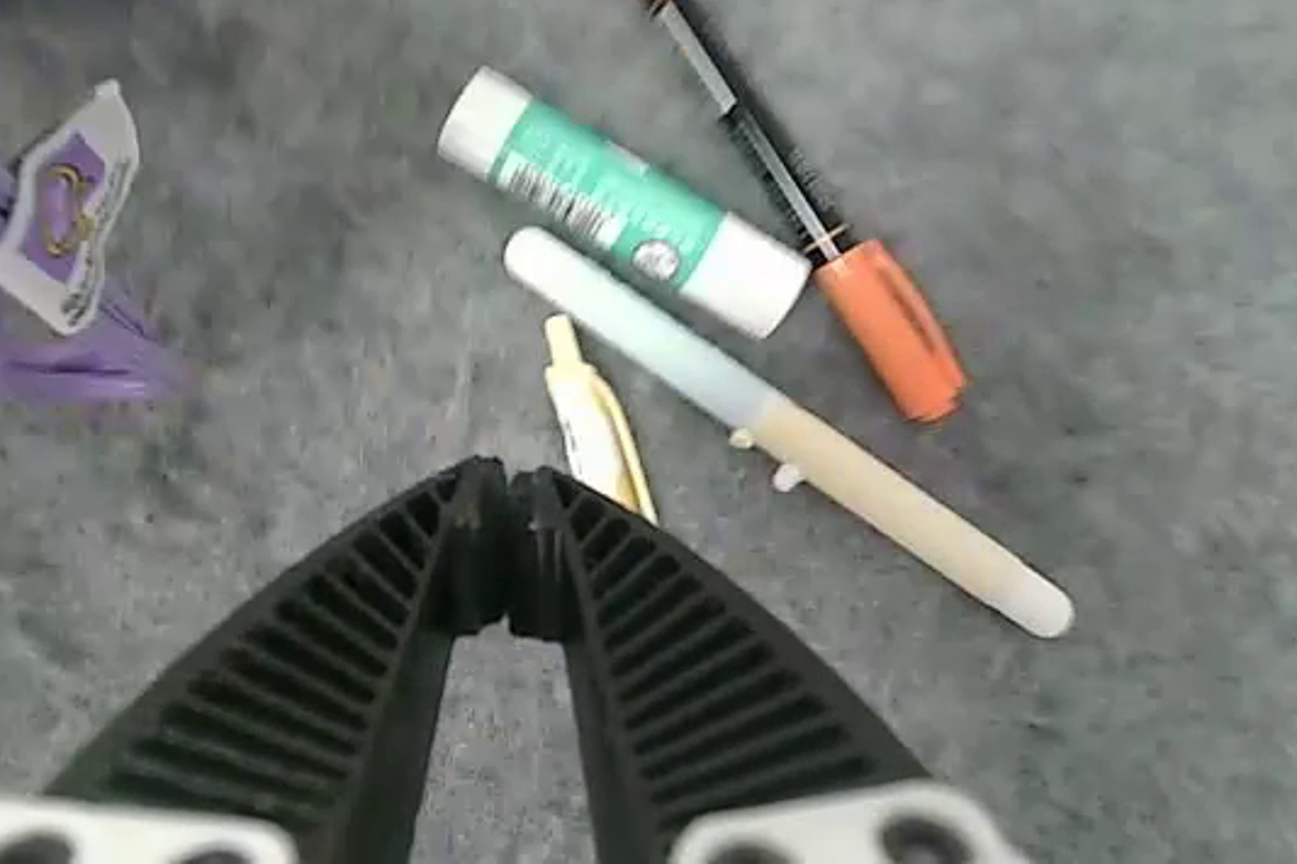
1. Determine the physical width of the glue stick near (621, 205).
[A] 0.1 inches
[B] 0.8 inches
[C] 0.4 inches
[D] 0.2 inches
[B]
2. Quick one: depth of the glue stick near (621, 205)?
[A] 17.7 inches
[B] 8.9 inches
[B]
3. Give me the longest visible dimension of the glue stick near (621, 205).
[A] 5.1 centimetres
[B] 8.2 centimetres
[B]
